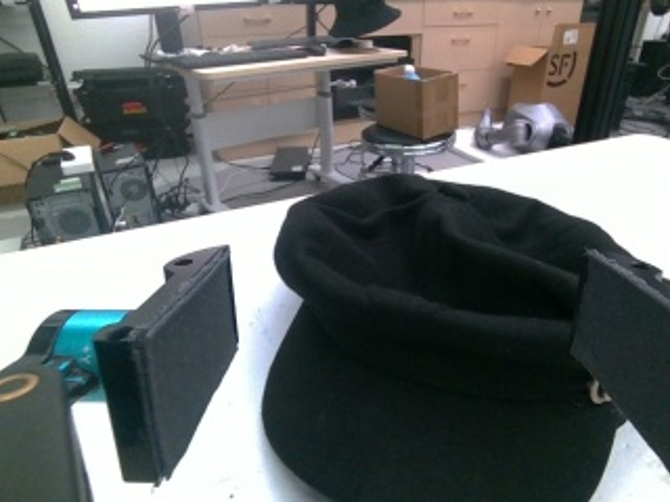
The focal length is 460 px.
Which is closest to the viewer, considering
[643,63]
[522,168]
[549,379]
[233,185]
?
[549,379]

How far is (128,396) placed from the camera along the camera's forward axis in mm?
69

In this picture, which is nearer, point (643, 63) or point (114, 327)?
point (114, 327)

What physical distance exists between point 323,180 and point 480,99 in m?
1.603

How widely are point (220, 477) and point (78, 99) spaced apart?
2.848 m

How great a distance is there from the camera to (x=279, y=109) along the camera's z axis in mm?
1996

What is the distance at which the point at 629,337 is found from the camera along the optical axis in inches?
3.14

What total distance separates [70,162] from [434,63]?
227.7cm

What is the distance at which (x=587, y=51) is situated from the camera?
2.846 meters

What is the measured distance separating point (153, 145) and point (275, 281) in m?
2.564

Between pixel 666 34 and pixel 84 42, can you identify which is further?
pixel 666 34

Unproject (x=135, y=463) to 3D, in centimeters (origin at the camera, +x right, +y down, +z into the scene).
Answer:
(-3.1, 3.3, 7.2)

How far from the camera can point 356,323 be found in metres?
0.193

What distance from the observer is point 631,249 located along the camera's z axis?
1.197 feet

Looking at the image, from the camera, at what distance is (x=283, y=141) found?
274.4 centimetres

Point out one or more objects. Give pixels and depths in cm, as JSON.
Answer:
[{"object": "cap", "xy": [438, 314], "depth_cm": 18.1}]

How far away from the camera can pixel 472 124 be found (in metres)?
3.245

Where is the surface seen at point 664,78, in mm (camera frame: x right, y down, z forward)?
(2646, -1388, 3472)
